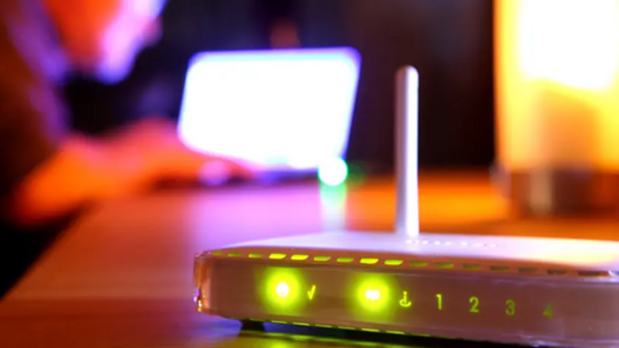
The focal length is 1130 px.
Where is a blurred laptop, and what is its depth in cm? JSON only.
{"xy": [272, 107], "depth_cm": 174.0}
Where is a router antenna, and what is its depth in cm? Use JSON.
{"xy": [408, 151], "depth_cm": 60.7}
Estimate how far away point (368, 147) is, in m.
2.02
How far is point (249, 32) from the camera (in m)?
2.05
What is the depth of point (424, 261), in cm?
46.7
